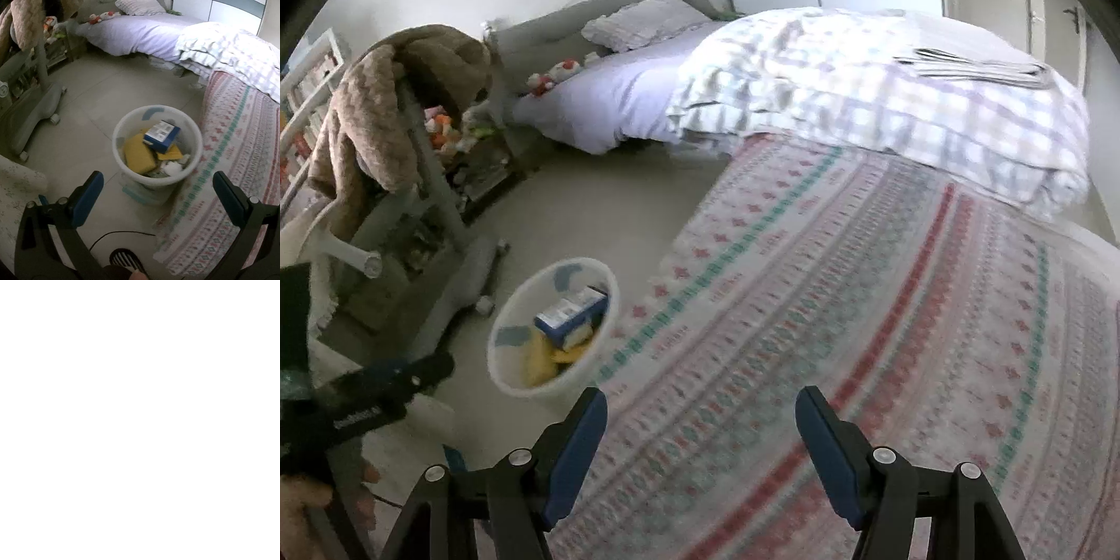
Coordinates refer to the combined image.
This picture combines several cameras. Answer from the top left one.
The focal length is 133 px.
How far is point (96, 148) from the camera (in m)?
0.571
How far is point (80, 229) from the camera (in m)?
0.366
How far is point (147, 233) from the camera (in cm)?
39.6
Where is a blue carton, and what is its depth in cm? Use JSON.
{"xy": [162, 136], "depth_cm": 28.7}
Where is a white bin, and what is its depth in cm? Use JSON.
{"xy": [193, 133], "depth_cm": 28.5}
